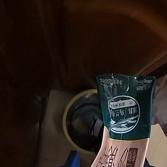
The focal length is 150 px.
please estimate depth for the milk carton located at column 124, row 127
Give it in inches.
3.8 in
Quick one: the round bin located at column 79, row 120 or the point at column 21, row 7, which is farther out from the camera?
the round bin located at column 79, row 120
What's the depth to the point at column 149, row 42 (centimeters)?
21.2 cm
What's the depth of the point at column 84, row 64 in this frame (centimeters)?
38.2 cm
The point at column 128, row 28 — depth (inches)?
7.8 in
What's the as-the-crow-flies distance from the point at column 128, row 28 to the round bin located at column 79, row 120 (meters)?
0.558 m
